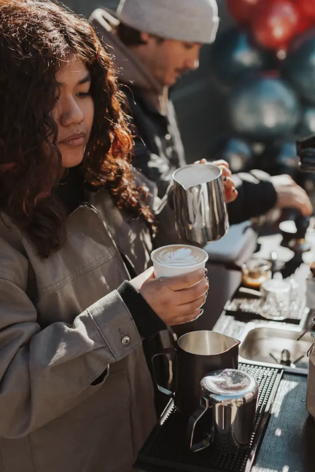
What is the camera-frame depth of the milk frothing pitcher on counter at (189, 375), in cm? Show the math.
Edge pixels: (239, 341), (175, 406)
Real size across the line of sight ≈ 19.6 cm
Size in the image = √((239 - 175)² + (406 - 341)²) = 91 px
Focal length ≈ 510 px
Depth = focal length · real size / size in the image = 510 · 19.6 / 91 = 109.8 cm
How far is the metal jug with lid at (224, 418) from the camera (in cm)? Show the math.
Edge pixels: (225, 369), (225, 448)
Real size across the line of sight ≈ 15.4 cm
Size in the image = 448 - 369 = 79 px
Depth = focal length · real size / size in the image = 510 · 15.4 / 79 = 99.4 cm
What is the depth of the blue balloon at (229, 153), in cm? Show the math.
Edge pixels: (219, 142), (250, 164)
Real size across the line of sight ≈ 30.5 cm
Size in the image = √((250 - 219)² + (164 - 142)²) = 38 px
Depth = focal length · real size / size in the image = 510 · 30.5 / 38 = 409.3 cm
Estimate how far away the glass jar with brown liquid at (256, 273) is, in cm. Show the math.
Edge pixels: (256, 258), (256, 288)
Real size across the line of sight ≈ 11.1 cm
Size in the image = 288 - 258 = 30 px
Depth = focal length · real size / size in the image = 510 · 11.1 / 30 = 188.7 cm
